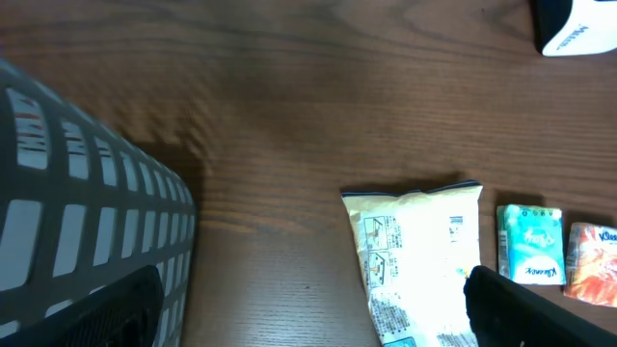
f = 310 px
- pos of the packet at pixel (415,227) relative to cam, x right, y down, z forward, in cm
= (9.5, 4.9, 28.5)
